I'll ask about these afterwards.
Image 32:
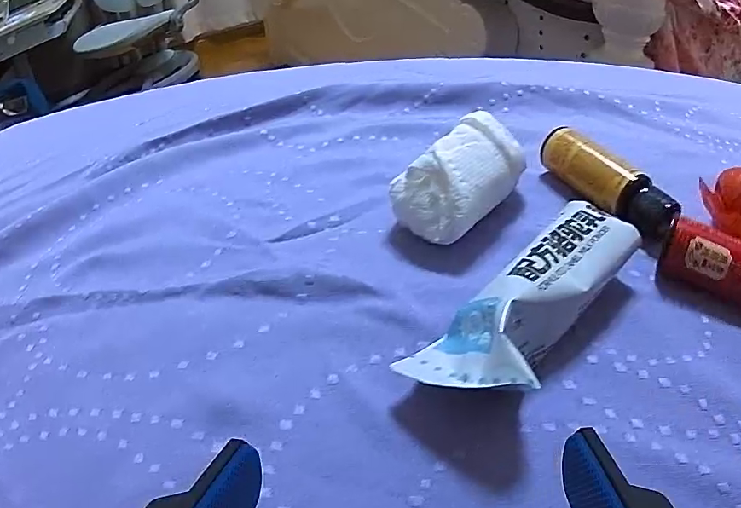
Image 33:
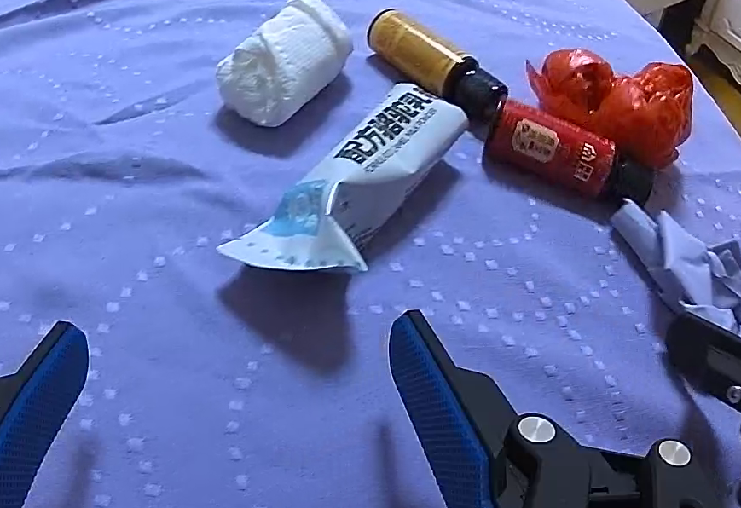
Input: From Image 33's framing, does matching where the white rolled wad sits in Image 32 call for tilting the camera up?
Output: yes
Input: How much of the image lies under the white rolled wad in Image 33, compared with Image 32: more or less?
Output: more
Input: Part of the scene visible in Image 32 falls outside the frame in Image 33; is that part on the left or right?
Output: left
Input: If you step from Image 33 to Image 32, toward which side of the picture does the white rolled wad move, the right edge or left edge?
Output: right edge
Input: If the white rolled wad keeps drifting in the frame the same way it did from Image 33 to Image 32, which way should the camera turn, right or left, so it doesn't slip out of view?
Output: right
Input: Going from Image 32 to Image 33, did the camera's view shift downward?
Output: yes
